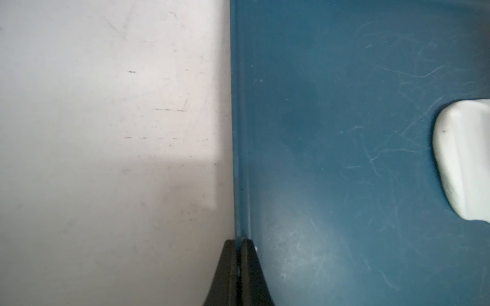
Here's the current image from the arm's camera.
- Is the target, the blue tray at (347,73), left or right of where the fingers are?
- right
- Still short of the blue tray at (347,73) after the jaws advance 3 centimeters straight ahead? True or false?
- true
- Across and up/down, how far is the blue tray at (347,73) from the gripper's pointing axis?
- 6.9 centimeters right and 7.9 centimeters up
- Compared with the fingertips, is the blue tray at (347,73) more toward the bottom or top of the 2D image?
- top
